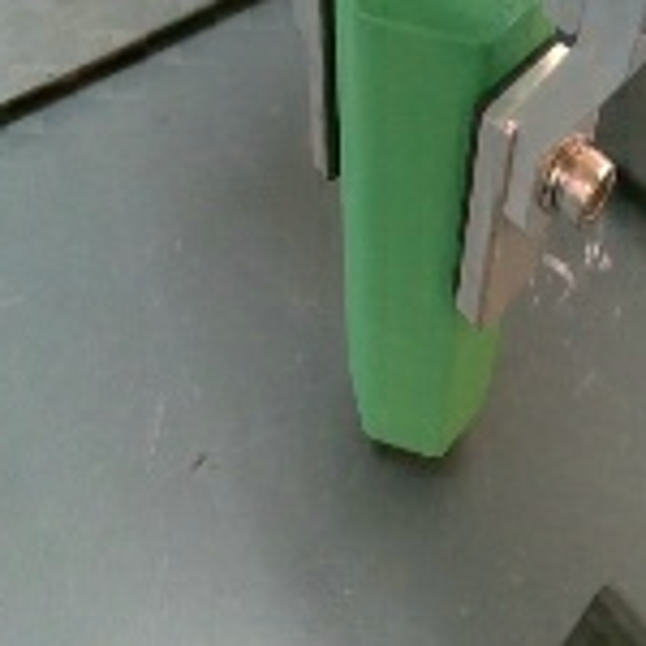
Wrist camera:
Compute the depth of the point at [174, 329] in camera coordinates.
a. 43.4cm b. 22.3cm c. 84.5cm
b
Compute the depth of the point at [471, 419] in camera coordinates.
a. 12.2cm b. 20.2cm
b
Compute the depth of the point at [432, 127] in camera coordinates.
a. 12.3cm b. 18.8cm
a
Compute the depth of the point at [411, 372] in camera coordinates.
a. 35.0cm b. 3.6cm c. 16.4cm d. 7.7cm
c
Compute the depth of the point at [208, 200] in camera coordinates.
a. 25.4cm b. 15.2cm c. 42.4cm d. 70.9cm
a
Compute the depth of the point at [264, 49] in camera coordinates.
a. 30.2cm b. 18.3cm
a
